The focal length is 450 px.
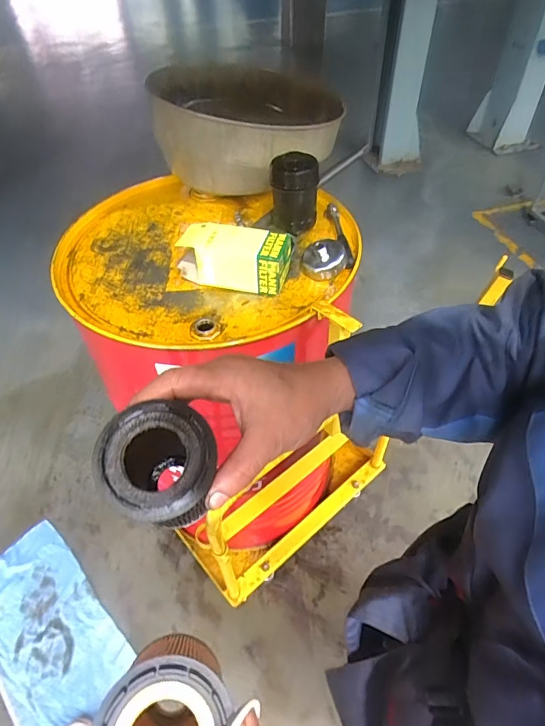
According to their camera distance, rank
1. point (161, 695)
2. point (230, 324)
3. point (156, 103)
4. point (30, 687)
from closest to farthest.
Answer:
point (161, 695), point (230, 324), point (156, 103), point (30, 687)

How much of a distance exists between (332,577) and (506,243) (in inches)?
78.77

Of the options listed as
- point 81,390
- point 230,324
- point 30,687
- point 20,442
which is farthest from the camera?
point 81,390

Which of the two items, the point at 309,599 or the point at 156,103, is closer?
the point at 156,103

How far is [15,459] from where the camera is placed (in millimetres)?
1655

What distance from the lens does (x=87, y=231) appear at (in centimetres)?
90.5

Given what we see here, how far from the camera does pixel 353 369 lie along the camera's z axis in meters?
0.345

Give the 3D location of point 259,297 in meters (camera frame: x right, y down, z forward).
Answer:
(-0.023, -0.110, 0.759)

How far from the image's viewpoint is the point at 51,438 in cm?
165.9

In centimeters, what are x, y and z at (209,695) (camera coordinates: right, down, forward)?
(-3.2, 17.1, 23.1)

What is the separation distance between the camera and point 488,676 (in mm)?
273

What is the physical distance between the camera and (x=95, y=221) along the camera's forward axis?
37.08 inches

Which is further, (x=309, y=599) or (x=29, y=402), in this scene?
(x=29, y=402)

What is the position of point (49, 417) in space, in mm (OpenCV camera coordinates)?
(-898, 220, 1810)

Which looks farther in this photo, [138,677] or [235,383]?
[235,383]

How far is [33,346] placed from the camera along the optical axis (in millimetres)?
2007

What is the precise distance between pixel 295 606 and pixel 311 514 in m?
0.268

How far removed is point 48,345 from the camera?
2014mm

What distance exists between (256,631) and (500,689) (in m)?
1.177

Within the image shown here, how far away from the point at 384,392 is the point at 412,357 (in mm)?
40

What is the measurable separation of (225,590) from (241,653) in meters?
0.213

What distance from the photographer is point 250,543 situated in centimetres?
129.6

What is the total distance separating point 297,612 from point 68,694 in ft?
2.061
